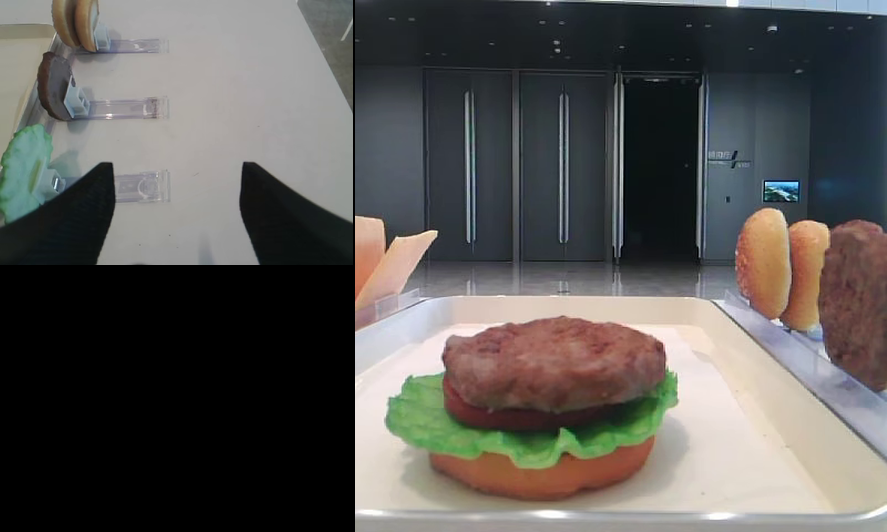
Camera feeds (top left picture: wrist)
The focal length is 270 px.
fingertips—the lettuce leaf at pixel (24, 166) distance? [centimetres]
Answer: My estimate: 21.0 centimetres.
